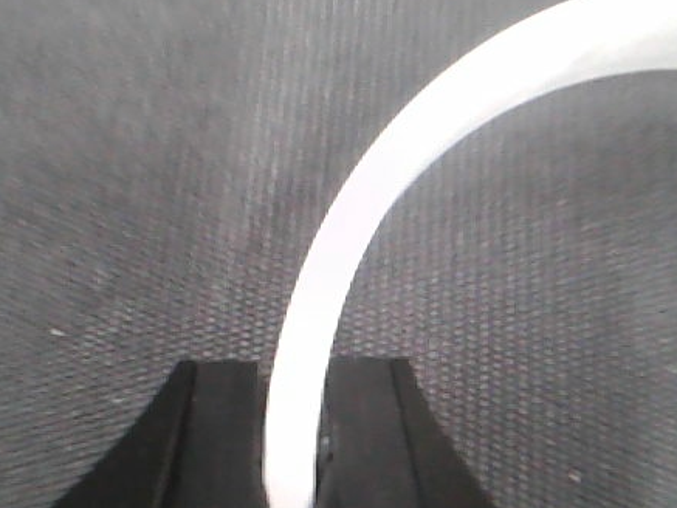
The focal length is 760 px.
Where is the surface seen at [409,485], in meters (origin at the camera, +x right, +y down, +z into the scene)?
(0.008, 0.025, 0.087)

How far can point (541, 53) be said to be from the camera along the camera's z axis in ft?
0.426

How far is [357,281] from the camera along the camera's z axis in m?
0.160

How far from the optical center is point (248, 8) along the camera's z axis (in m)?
0.174

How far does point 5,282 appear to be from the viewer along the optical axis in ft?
0.523

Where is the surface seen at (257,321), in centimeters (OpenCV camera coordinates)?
(-1.7, 1.4, 15.8)

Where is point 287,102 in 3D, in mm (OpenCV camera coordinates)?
(-12, -34, 169)

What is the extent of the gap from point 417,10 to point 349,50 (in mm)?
19

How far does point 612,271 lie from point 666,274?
0.010 meters

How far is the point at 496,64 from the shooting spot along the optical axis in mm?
127

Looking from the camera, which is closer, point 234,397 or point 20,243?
point 234,397

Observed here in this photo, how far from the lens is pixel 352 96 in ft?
0.556

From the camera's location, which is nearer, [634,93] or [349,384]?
[349,384]

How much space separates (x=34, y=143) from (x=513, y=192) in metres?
0.107

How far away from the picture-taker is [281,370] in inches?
4.34

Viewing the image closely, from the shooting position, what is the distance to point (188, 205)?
164 millimetres

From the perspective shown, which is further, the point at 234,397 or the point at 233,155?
the point at 233,155

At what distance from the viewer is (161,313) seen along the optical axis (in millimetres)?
159

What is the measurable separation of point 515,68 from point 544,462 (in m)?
0.076

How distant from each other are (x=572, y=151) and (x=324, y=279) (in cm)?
8.2

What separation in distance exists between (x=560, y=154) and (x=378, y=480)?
10.1 centimetres
